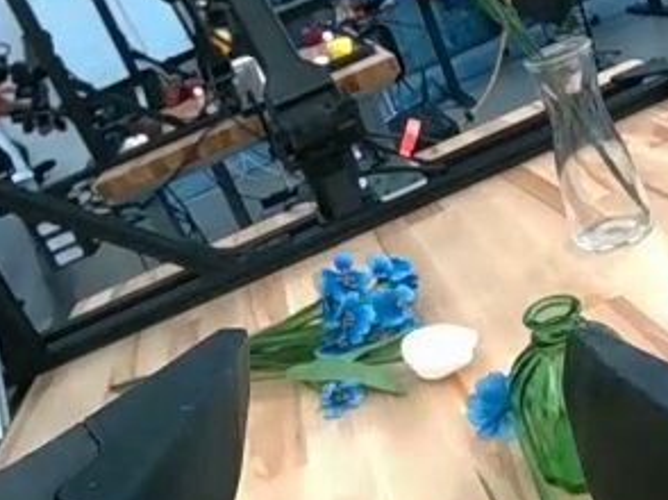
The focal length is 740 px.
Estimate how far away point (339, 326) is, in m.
0.465
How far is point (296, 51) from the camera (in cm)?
69.0
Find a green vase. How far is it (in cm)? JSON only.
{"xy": [553, 317], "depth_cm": 32.9}
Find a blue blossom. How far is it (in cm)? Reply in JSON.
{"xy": [487, 407], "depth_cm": 35.6}
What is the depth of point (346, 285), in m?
0.471
